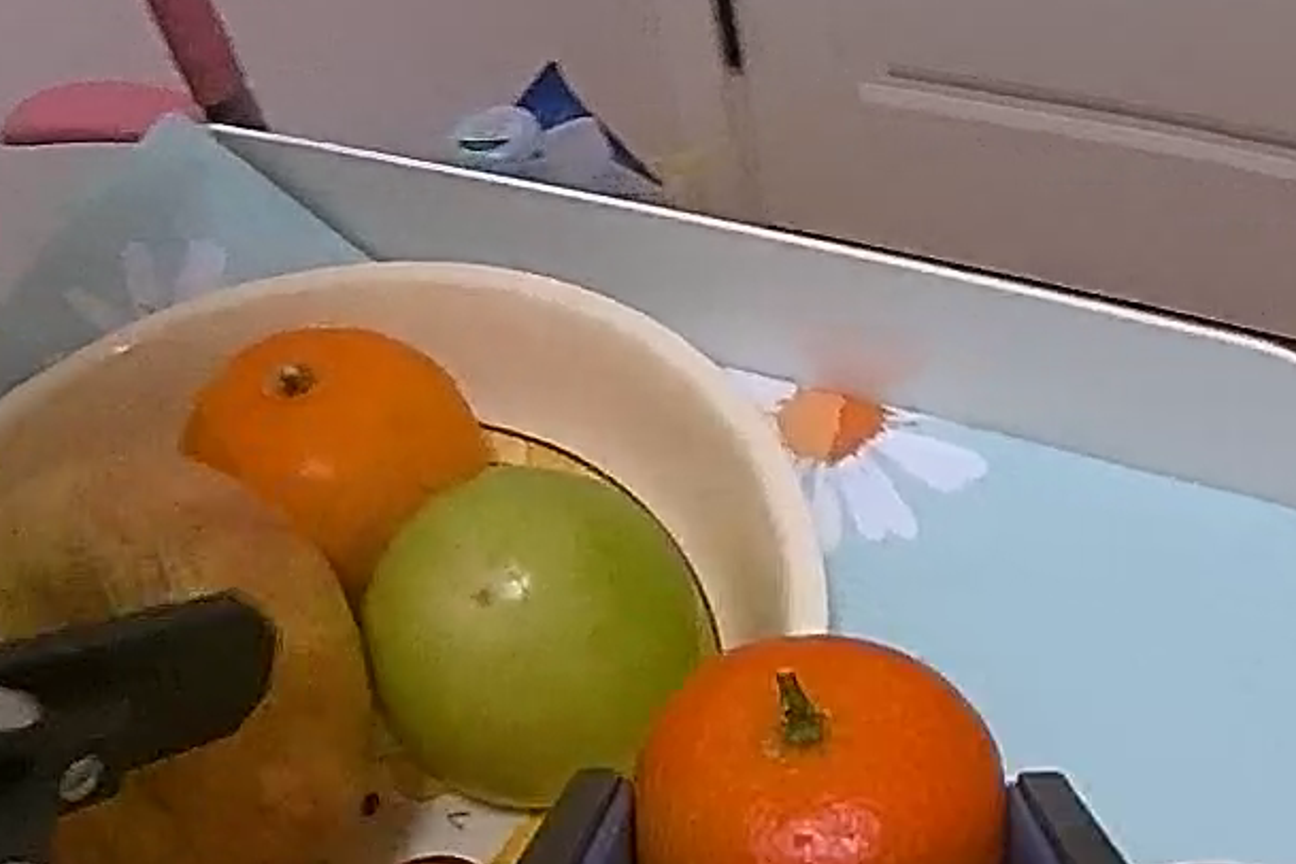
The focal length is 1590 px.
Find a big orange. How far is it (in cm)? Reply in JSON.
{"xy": [813, 790], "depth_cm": 12.7}
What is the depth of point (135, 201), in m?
0.332
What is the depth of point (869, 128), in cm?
142.1
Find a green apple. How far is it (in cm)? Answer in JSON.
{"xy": [530, 616], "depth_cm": 22.6}
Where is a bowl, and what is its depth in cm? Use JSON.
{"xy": [577, 377], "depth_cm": 30.0}
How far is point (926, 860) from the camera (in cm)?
12.7
